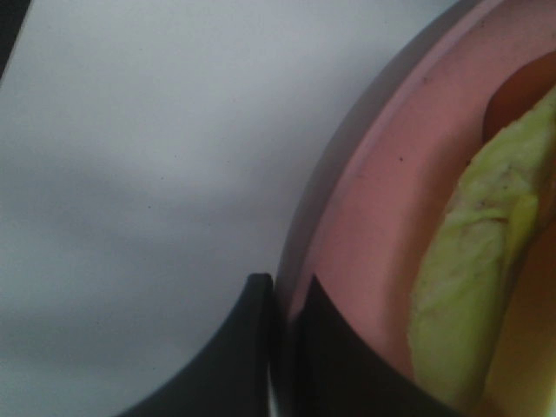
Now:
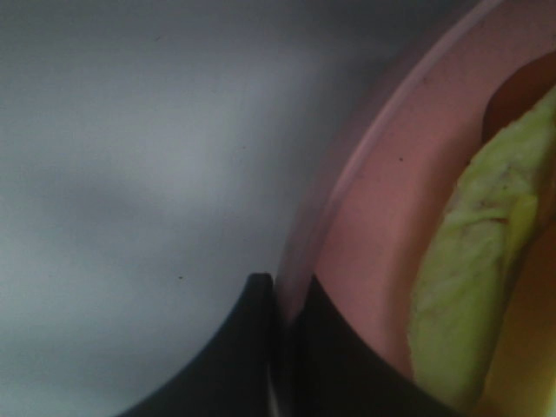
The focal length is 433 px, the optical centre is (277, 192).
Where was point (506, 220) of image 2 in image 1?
moved
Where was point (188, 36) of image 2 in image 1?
out of view
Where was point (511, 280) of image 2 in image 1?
moved
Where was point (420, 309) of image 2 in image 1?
moved
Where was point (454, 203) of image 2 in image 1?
moved
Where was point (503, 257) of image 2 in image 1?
moved
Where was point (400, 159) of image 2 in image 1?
moved
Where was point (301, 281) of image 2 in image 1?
on the gripper
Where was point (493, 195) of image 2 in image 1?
moved
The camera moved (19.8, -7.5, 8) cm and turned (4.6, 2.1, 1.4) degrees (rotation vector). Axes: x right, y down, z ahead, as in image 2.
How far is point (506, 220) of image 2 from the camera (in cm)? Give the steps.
Match in image 1: it moved, so can't triangulate
Estimated depth ≈ 11.8 cm
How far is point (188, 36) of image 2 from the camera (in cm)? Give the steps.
Match in image 1: out of view, so can't triangulate
Estimated depth ≈ 18.8 cm
